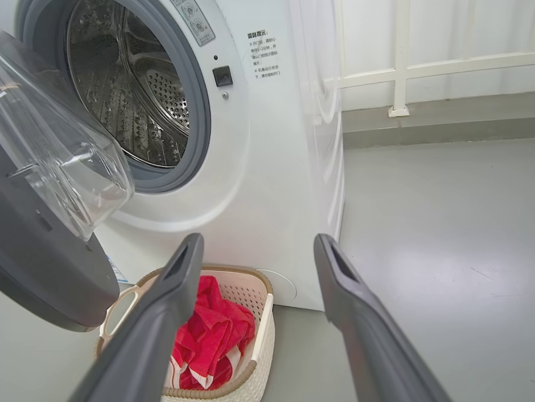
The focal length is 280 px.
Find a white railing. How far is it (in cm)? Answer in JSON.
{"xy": [531, 57], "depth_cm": 94.7}
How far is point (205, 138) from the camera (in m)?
0.428
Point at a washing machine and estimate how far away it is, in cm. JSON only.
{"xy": [200, 69], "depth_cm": 36.9}
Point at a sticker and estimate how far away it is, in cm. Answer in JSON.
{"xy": [263, 47], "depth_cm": 31.0}
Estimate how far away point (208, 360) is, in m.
0.456
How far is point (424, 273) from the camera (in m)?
0.632
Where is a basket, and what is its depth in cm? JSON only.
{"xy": [246, 288], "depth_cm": 57.1}
